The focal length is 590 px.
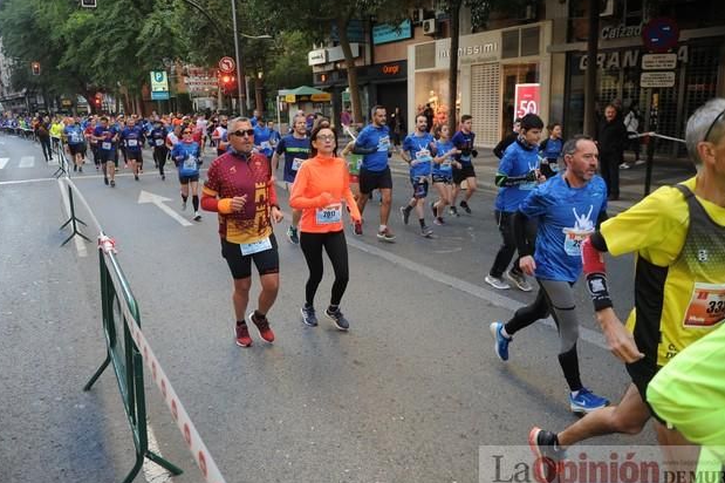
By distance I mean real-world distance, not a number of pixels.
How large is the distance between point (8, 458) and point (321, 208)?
2.89 meters

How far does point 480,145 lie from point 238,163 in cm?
2141

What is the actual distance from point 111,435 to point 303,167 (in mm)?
2667

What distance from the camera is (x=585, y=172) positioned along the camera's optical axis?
3.80 metres

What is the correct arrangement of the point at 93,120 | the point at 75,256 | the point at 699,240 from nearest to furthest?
the point at 699,240 < the point at 75,256 < the point at 93,120

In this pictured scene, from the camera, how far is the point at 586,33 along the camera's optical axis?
19561 mm

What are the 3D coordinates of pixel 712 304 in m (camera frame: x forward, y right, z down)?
(2.29, 1.36, 0.24)

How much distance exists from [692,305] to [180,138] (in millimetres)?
12129

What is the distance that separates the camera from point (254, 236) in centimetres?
494

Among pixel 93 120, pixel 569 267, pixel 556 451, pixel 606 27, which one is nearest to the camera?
pixel 556 451

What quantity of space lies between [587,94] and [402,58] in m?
17.5

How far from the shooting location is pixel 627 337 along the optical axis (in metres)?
2.28

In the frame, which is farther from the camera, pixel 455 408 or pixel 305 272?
pixel 305 272

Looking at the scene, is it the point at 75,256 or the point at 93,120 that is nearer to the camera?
the point at 75,256

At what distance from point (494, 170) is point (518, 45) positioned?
7.36 metres

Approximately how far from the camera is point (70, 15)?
41.0 metres

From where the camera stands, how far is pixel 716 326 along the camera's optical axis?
232 centimetres

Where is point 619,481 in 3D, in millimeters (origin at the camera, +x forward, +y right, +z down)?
(3231, 1403, 1309)

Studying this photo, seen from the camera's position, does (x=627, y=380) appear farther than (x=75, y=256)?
No

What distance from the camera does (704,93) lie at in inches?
656

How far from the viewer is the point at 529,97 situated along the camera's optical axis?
13848 mm

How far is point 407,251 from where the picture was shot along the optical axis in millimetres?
8514

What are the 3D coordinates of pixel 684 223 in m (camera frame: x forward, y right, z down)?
(2.21, 1.21, -0.07)
